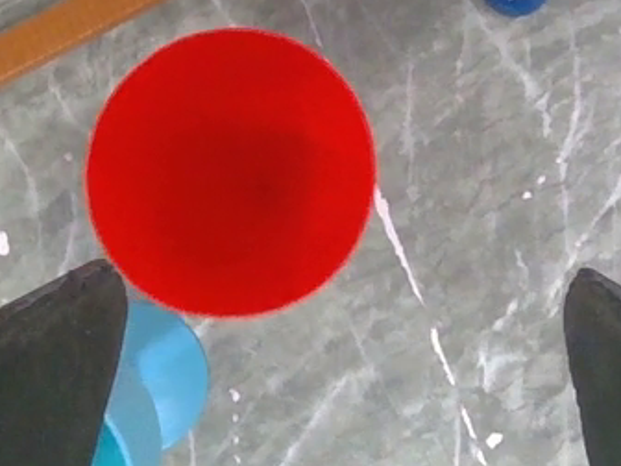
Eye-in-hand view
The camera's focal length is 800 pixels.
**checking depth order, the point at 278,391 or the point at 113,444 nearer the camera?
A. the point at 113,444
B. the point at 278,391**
A

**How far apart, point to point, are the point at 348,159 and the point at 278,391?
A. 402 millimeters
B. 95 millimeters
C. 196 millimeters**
C

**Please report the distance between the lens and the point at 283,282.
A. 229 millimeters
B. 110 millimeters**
A

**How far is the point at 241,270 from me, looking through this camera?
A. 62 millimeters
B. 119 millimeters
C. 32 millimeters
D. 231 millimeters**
D

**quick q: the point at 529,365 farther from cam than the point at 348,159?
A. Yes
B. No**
A

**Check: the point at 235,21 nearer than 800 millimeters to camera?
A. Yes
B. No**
A

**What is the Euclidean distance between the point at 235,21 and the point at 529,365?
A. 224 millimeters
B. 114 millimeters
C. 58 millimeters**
A

